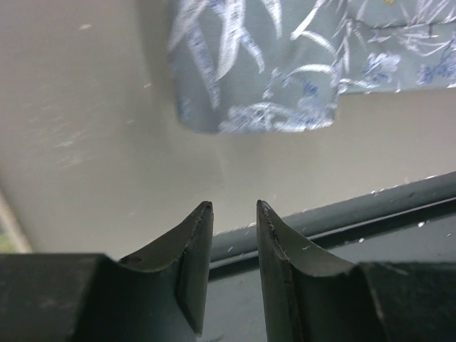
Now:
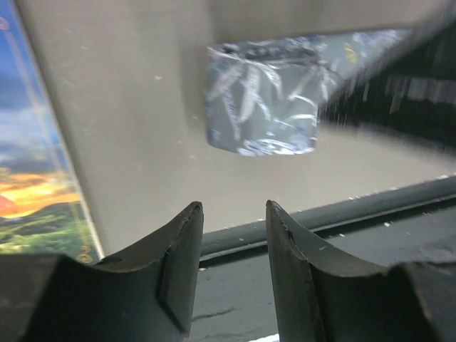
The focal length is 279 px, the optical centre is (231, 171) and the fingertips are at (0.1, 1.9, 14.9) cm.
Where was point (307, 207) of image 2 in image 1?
[315, 205]
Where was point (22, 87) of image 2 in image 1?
out of view
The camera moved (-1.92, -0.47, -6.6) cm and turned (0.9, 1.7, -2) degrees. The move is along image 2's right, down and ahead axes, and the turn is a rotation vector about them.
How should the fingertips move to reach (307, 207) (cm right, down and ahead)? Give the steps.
Match in image 1: (315, 205)
Lens distortion: small
With the camera's turn undone = (315, 205) rotated by (-0.9, -1.7, 2) degrees = (305, 212)
Parallax in y = 212 - 207 = 5 px, too small to triangulate
Estimated depth ≈ 27.6 cm
Right of the camera = (x - centre x) × depth / focal length = (307 - 231) × 27.6 / 279 = 7.5 cm
Down from the camera = (y - centre y) × depth / focal length = (207 - 171) × 27.6 / 279 = 3.6 cm
From the fingertips = (right, down, depth) - fingertips = (7.5, 3.6, 27.6) - (0.1, 1.9, 14.9) = (7.4, 1.7, 12.7) cm
Would the fingertips close on that exact spot? no
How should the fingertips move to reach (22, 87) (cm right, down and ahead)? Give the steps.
Match in image 1: out of view, so can't triangulate
Estimated depth ≈ 18.3 cm
Right of the camera ≈ -13.9 cm
Down from the camera ≈ -5.6 cm
From the fingertips = (right, down, depth) - fingertips = (-13.9, -5.6, 18.3) - (0.1, 1.9, 14.9) = (-14.0, -7.5, 3.4) cm
Would the fingertips close on that exact spot? no
